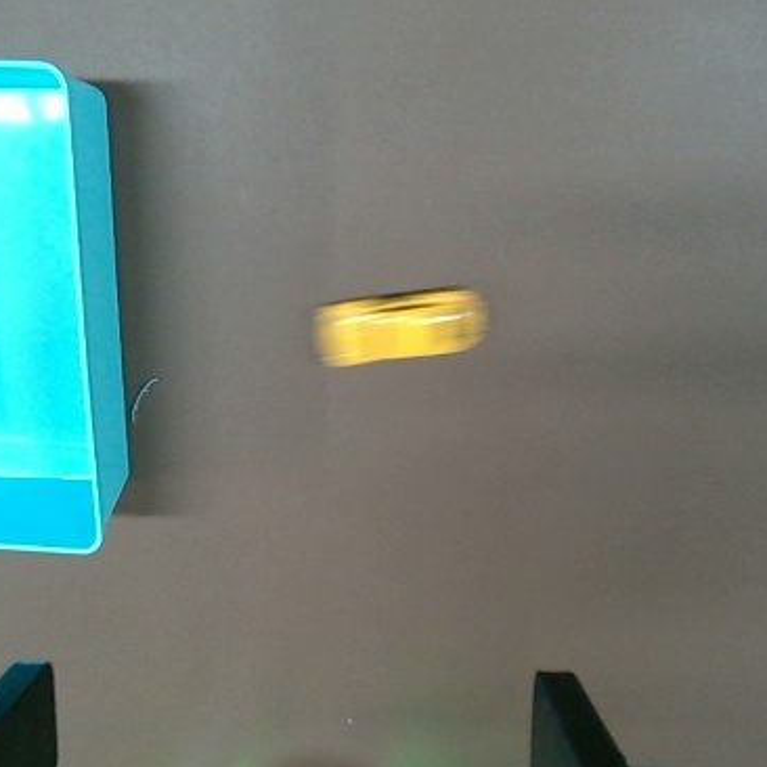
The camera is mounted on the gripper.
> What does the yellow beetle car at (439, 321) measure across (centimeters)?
4.9 cm
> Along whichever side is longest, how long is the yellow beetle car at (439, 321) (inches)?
5.1 in
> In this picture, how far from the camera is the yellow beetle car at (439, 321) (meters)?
0.612 m
